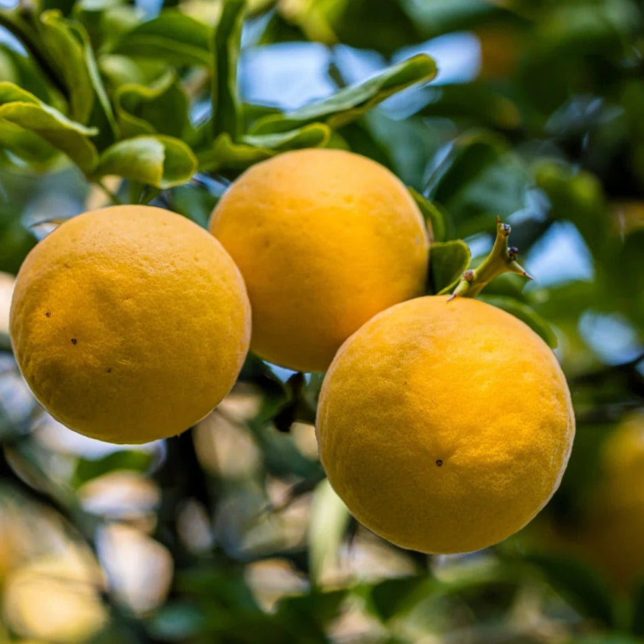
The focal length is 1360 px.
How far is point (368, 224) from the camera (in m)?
0.248
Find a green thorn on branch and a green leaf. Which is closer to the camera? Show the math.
Green thorn on branch: pixel (491, 265), depth ≈ 23.3 cm
Green leaf: pixel (352, 98), depth ≈ 26.7 cm
Comparison: 23.3 < 26.7
Answer: green thorn on branch
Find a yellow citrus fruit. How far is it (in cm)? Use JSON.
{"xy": [445, 424], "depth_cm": 22.0}
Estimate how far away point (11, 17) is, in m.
0.298
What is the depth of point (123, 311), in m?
0.224
